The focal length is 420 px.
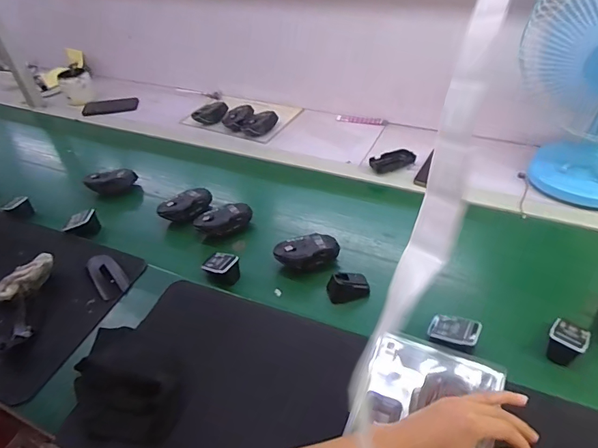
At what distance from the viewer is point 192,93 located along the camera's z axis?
1.331 meters

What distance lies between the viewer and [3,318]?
75.8 cm

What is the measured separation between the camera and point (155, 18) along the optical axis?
1288 mm

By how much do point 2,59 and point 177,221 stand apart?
50.66 inches

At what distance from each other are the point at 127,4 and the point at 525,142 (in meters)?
1.197

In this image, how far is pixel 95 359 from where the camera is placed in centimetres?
63.3

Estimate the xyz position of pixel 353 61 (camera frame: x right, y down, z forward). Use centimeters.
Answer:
(16.1, -47.8, 122.4)

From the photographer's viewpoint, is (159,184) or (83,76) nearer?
(159,184)

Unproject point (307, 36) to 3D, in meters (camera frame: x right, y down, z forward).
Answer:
(0.025, -0.555, 1.233)

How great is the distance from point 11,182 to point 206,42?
0.706 m

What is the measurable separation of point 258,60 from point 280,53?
0.074 m

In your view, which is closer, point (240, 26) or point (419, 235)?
point (419, 235)

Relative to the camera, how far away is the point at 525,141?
896mm

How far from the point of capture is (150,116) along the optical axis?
1290mm

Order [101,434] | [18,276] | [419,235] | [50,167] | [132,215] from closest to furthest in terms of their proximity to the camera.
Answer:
1. [419,235]
2. [101,434]
3. [18,276]
4. [132,215]
5. [50,167]

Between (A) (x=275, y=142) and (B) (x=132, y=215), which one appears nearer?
(B) (x=132, y=215)

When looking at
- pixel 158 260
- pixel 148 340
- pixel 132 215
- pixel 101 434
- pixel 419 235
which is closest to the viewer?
pixel 419 235

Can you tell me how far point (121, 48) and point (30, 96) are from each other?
1.052ft

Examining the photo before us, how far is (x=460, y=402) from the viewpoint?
43.1cm

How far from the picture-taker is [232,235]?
2.729 ft

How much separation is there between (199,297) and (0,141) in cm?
155.1

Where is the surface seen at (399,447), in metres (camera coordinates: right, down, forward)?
(0.098, 0.219, 0.408)

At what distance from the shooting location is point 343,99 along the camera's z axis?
51.19 inches
